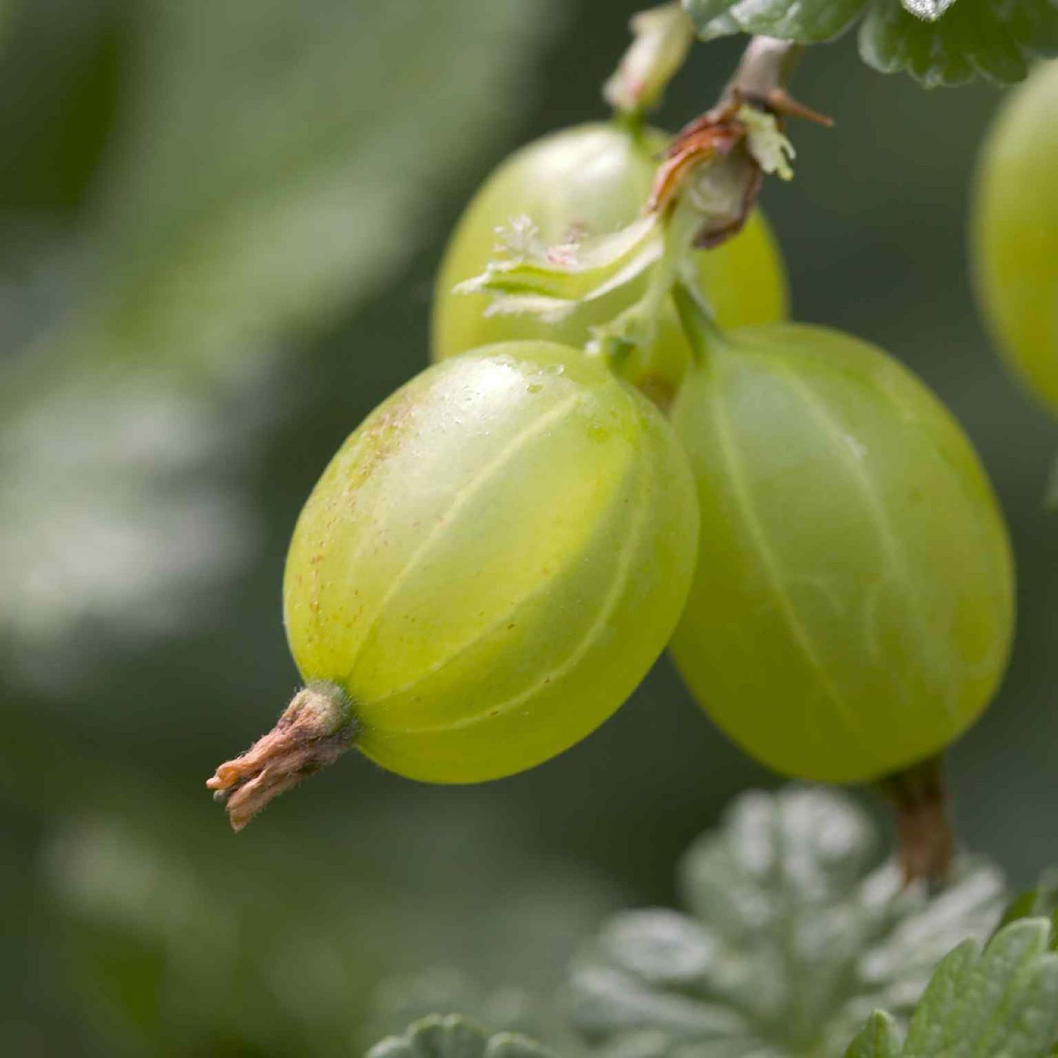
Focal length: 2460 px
In camera coordinates, the ripe yellow-green gooseberry near (480, 575) has a depth of 99 mm.
The breadth of the ripe yellow-green gooseberry near (480, 575) is about 15 mm.
The longest visible dimension of the ripe yellow-green gooseberry near (480, 575) is 24 mm.
